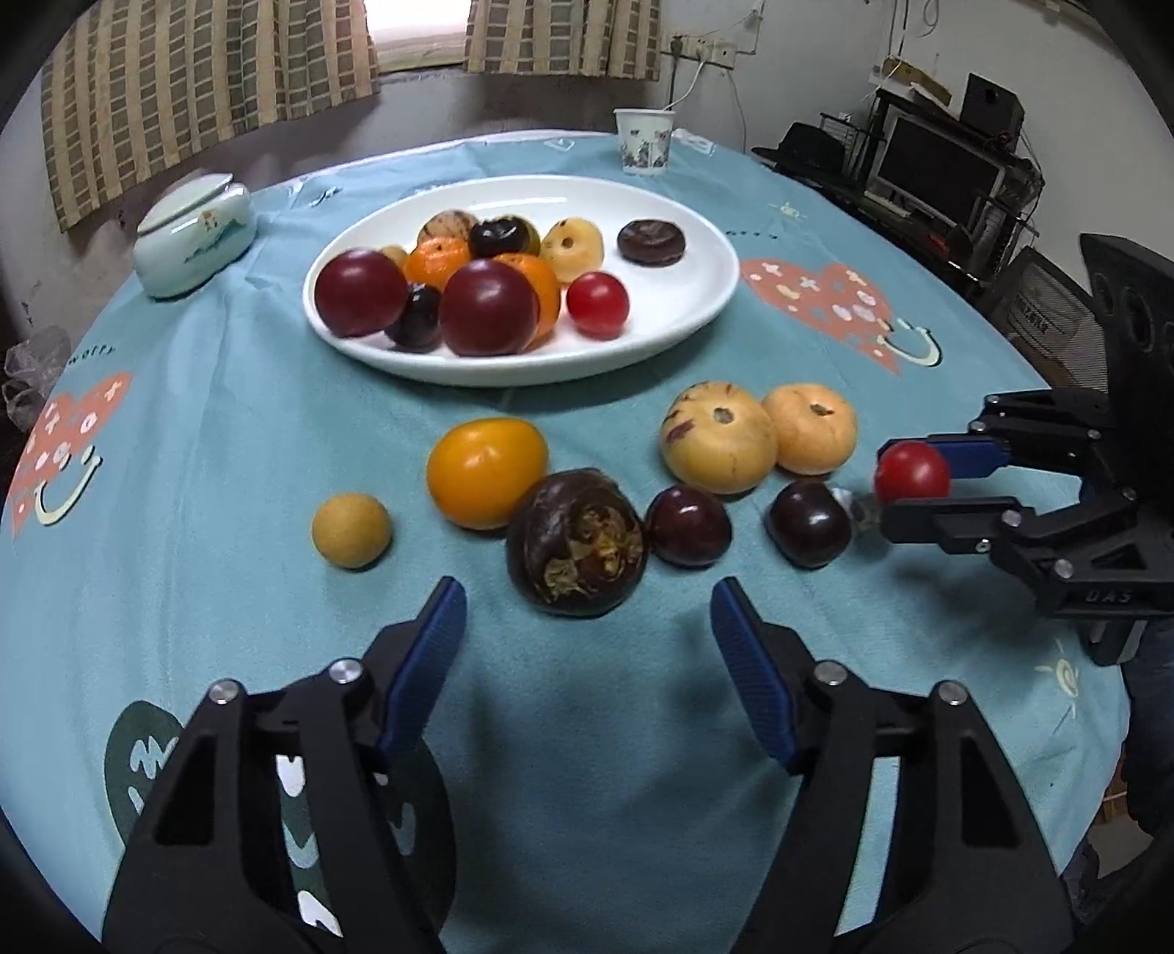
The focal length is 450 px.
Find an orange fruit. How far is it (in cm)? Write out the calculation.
Pixel: (483, 465)
Endpoints: (446, 517), (521, 420)
Size in the image = √((521 − 446)² + (517 − 420)²) = 123 px
True size ≈ 4.0 cm
Distance = focal length × true size / size in the image = 450 × 4.0 / 123 = 14.6 cm
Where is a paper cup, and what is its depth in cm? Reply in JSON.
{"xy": [646, 130], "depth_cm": 40.3}
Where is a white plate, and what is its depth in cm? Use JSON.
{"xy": [679, 299], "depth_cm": 24.3}
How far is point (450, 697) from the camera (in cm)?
11.5
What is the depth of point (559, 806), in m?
0.10
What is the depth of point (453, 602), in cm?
10.5
